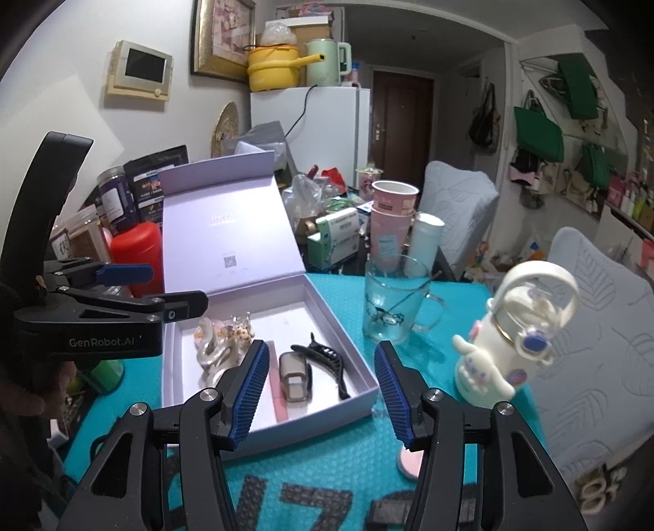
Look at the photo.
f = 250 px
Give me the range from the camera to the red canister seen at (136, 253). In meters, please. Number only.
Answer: 0.313
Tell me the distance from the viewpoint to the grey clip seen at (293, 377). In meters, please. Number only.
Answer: 0.291
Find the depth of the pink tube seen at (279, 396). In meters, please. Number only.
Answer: 0.264
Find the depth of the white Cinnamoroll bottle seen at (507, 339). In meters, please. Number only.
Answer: 0.193
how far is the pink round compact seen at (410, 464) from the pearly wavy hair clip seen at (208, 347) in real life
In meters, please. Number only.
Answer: 0.268
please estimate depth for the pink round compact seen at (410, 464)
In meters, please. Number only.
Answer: 0.187
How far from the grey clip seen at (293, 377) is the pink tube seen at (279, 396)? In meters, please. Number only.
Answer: 0.033
